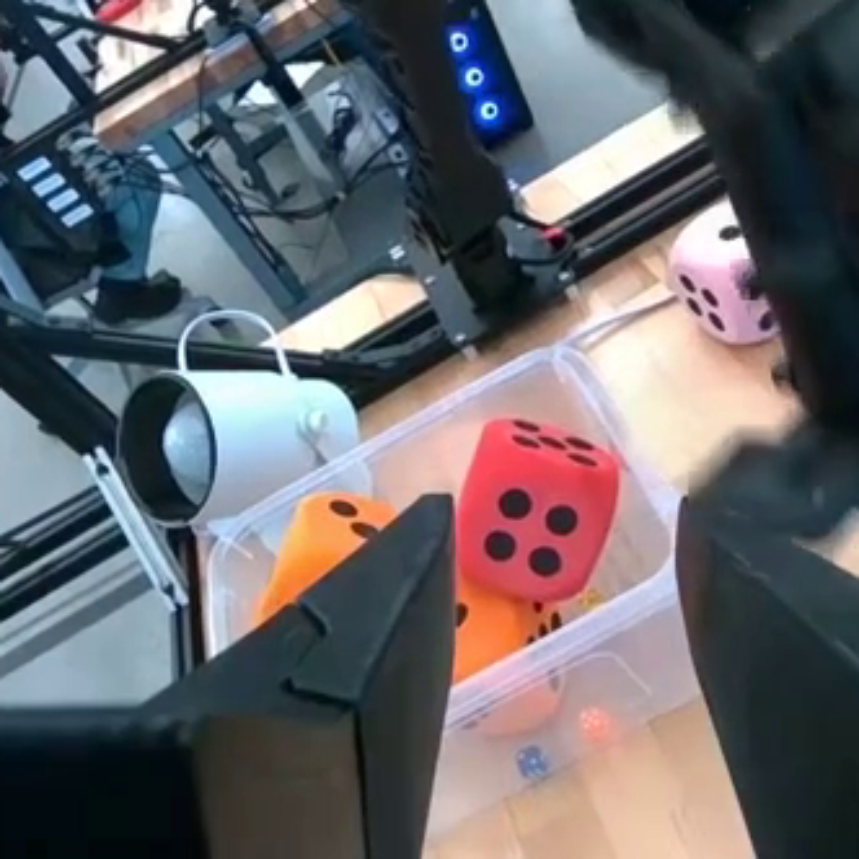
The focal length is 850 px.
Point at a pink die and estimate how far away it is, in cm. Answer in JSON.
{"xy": [712, 267], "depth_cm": 60.5}
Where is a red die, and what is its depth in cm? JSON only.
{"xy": [539, 487], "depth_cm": 44.2}
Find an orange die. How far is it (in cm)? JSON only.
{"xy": [337, 521], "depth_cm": 47.2}
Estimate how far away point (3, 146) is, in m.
1.784
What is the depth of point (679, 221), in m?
0.775
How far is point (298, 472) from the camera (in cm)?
60.6
